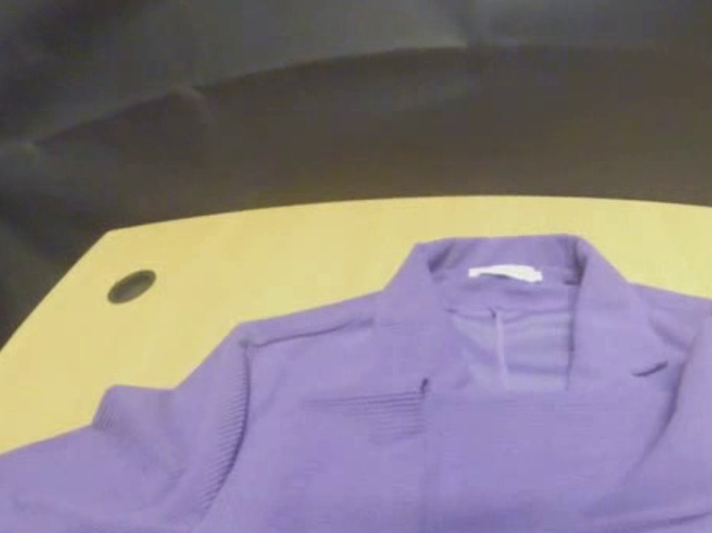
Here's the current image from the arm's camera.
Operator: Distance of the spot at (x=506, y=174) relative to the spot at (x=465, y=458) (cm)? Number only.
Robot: 34.9
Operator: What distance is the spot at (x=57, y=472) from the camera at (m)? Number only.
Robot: 0.285
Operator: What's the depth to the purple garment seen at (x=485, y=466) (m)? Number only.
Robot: 0.227
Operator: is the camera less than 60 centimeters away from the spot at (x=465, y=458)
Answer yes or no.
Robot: yes
